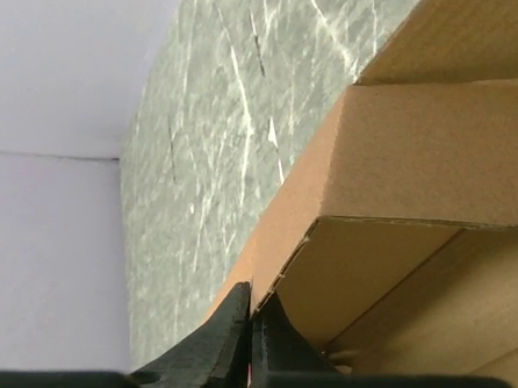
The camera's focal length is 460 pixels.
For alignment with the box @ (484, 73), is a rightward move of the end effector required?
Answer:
Yes.
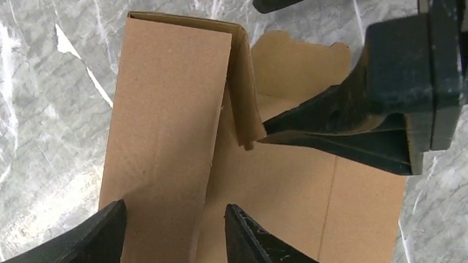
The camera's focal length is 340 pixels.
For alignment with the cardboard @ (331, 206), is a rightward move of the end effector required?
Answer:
Yes.
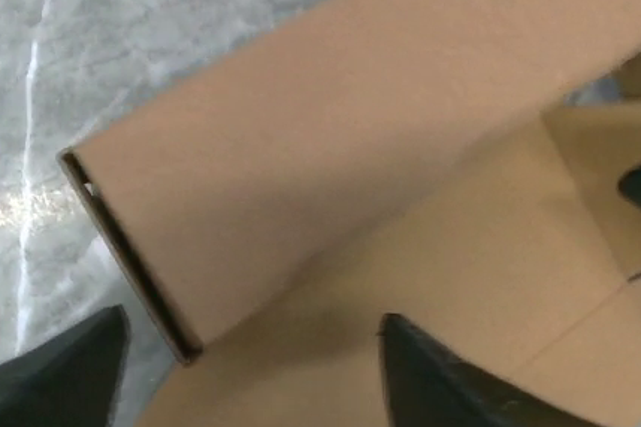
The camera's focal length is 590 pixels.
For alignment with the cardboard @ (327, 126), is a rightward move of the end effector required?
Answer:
Yes.
